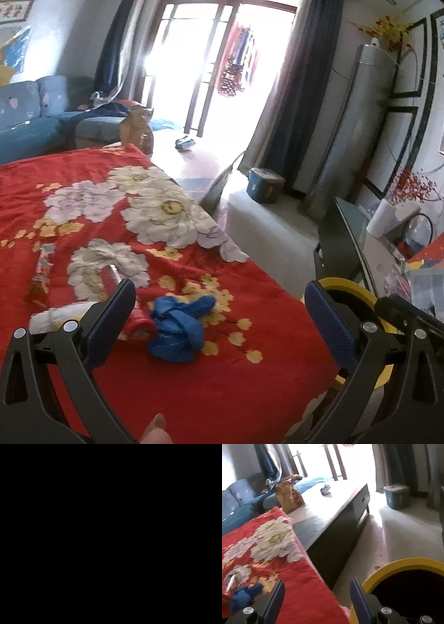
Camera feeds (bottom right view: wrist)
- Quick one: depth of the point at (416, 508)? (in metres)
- 1.553 metres
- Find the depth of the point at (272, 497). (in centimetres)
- 191.0 centimetres
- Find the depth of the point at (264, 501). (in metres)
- 2.000 metres
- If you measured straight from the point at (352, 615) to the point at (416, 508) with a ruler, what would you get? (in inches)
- 67.4 inches
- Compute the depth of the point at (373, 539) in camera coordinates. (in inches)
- 50.4 inches
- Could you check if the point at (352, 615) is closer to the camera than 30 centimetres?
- Yes
